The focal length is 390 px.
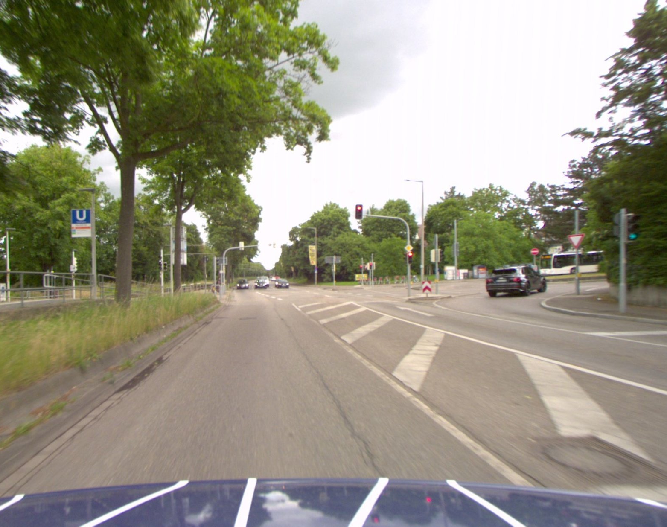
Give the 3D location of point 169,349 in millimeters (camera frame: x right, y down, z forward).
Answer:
(-3841, 2006, 8381)

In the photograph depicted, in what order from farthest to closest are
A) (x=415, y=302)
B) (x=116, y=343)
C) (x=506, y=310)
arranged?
1. (x=415, y=302)
2. (x=506, y=310)
3. (x=116, y=343)

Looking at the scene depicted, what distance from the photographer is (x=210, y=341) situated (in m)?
10.3

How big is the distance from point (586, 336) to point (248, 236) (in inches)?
1854

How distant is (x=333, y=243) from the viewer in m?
75.3

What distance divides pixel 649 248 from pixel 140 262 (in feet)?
167

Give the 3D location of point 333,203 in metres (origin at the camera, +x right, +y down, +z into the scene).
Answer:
(-0.92, -12.16, 81.53)

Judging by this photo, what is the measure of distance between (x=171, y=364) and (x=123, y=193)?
5.76m

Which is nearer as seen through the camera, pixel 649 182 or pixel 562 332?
pixel 562 332

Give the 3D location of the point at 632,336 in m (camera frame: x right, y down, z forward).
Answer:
(6.88, 1.78, 10.88)

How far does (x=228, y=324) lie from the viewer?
1442 cm

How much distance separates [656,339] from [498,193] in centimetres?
7571

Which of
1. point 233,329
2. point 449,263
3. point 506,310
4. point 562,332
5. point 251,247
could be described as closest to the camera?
point 562,332

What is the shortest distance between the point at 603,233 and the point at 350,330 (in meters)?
14.1

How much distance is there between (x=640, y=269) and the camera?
1697 centimetres

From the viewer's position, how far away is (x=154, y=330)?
9.07 meters

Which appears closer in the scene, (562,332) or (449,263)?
(562,332)

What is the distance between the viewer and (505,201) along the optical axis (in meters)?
85.9

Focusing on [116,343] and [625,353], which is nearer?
[116,343]

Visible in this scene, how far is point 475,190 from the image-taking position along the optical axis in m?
83.0

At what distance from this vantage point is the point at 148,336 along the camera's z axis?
8.47 metres

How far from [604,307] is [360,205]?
1496 centimetres

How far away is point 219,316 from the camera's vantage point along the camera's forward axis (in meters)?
17.6
